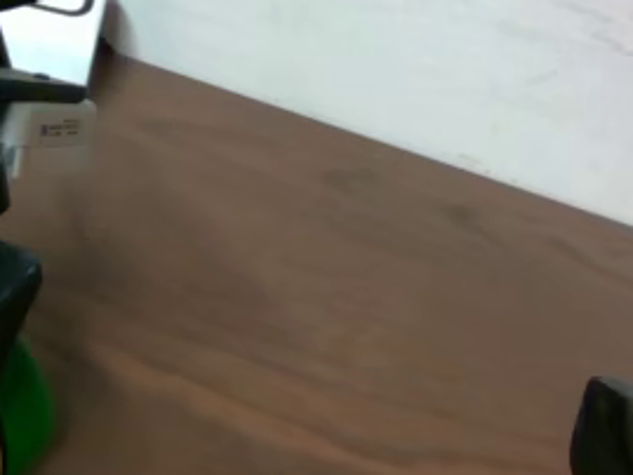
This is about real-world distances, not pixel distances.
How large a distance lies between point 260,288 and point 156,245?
0.06 m

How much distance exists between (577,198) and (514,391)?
0.26m

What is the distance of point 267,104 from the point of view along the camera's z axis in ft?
1.99

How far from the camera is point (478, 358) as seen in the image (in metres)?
0.43

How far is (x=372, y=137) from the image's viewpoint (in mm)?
619

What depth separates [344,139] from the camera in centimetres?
60.3

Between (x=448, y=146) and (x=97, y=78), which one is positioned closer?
(x=97, y=78)

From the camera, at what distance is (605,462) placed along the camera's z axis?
98mm

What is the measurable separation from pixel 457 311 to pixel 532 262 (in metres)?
0.10

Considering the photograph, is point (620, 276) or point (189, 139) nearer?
point (189, 139)

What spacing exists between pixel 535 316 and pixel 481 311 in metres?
0.04

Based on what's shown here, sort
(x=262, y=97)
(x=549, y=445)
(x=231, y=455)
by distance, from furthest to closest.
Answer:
(x=262, y=97) → (x=549, y=445) → (x=231, y=455)

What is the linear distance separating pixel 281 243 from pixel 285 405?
0.418ft

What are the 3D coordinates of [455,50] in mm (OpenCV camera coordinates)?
(99, -138, 577)

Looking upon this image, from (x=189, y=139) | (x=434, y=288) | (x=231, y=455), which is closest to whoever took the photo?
(x=231, y=455)

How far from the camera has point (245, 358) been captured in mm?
365

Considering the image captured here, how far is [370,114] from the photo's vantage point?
60.8cm

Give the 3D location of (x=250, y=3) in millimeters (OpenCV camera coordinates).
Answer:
(-50, -178, 569)

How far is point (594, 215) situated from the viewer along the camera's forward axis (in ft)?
2.08

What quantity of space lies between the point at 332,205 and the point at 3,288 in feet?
1.14

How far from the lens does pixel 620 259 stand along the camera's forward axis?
58.2 centimetres

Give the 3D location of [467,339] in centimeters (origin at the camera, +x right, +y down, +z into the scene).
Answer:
(7.8, 5.4, 43.9)

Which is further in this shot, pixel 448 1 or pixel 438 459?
pixel 448 1
